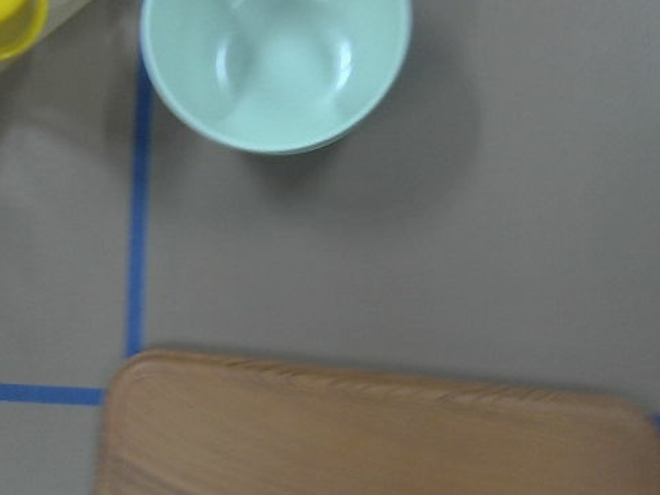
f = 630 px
Q1. Quick one: depth of point [249, 486], in m? No need to be exact. Format: JSON
A1. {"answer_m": 0.33}

Q2. How far from the camera would you say point [127, 71] is, in m? No need to be exact. Format: JSON
A2. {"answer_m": 0.39}

Q3. Tell me how far into the scene point [139, 482] sits, measured from the camera. Report lengths in m. No need to be exact. Format: JSON
A3. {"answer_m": 0.34}

Q4. Please tell me the depth of point [547, 83] as seen from the camera. Report lengths in m. No need to be exact. Format: JSON
A4. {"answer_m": 0.36}

Q5. How far away does point [471, 283] sit from the point where this was shot, in m? No need to be exact. Format: JSON
A5. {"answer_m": 0.35}

Q6. How much distance separates the camera from point [258, 437], in m? No need to be exact. Format: JSON
A6. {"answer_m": 0.34}

Q7. What's the distance to point [357, 233] from the camera position, in m? No need to be exact. Format: JSON
A7. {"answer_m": 0.36}

